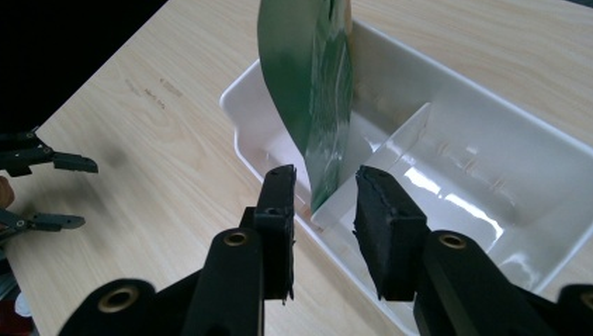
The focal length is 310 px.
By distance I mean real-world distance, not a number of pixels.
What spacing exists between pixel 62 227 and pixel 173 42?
0.903ft

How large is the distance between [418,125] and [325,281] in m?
0.153

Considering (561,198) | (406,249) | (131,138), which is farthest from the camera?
(131,138)

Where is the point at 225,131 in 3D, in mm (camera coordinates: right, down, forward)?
(-81, -42, 351)

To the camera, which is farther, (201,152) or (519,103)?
(201,152)

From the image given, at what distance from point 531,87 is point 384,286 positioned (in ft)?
0.972

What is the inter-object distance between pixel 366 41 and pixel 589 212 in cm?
18.3

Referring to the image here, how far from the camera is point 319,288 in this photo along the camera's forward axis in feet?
0.861

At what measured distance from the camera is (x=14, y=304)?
0.980 m

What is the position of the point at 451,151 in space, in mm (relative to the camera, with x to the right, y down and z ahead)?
(133, -14, 260)

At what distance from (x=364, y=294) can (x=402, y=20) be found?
291 millimetres

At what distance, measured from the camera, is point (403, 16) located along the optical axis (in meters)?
0.343

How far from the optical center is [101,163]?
387 mm

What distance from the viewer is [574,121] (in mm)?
257

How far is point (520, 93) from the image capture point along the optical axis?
0.277 m

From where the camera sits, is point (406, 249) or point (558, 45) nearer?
point (406, 249)

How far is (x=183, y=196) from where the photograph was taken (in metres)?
0.335

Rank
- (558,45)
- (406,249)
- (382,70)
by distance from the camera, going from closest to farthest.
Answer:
(406,249), (382,70), (558,45)

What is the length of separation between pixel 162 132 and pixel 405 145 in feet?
0.935

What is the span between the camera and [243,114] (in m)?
0.271

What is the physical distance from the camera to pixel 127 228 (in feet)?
1.120

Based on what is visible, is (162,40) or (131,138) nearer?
(131,138)

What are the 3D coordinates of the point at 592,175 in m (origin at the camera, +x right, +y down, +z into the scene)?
(0.165, 0.004, 0.170)
